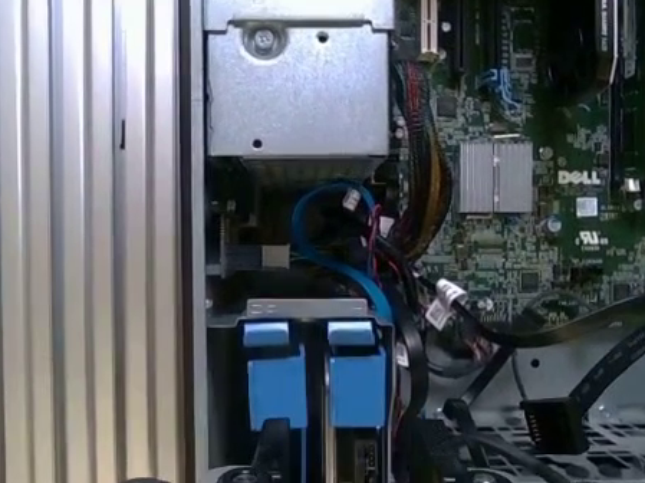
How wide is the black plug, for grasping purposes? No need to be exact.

14 mm

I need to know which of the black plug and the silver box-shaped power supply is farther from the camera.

the silver box-shaped power supply

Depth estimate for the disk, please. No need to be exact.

214 mm

